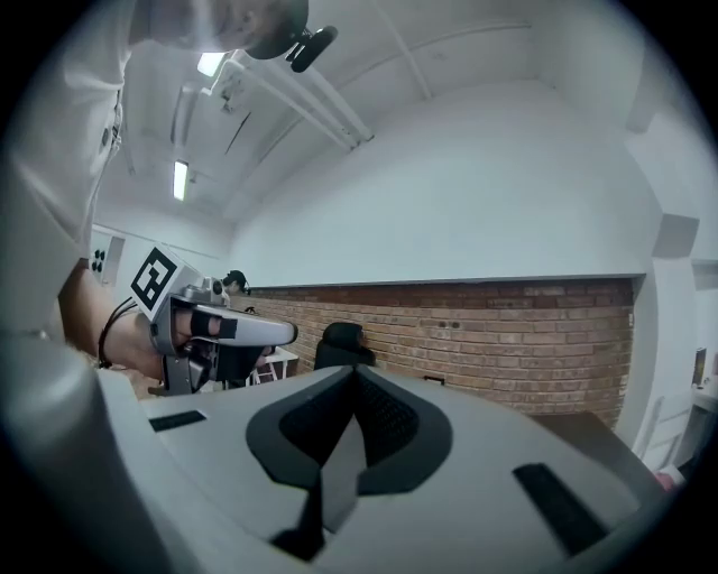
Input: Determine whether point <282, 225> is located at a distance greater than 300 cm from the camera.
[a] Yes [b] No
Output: b
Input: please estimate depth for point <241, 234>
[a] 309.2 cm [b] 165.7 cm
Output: a
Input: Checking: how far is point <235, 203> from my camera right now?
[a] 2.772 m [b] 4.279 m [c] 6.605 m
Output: a
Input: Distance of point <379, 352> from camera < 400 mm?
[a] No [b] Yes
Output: a
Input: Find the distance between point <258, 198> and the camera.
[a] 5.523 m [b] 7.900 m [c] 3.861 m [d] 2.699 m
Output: d
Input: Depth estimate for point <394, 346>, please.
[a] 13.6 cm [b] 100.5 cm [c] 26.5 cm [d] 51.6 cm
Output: b
